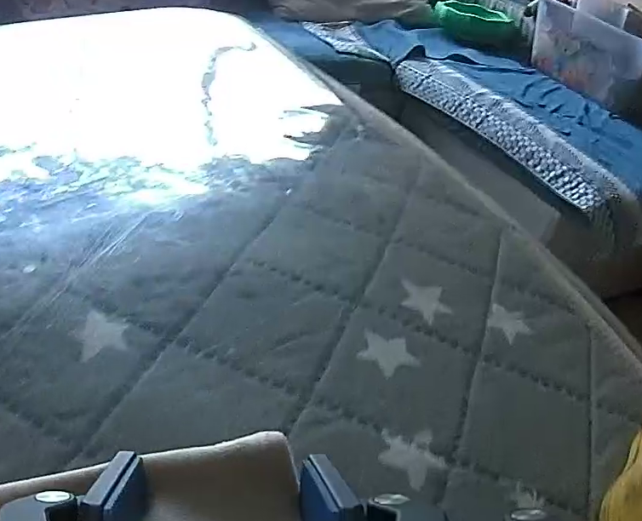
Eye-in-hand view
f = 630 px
What's the depth of the quilted mattress at (137, 275) in this frame? (Unit: centimetres)
Answer: 23.6 centimetres
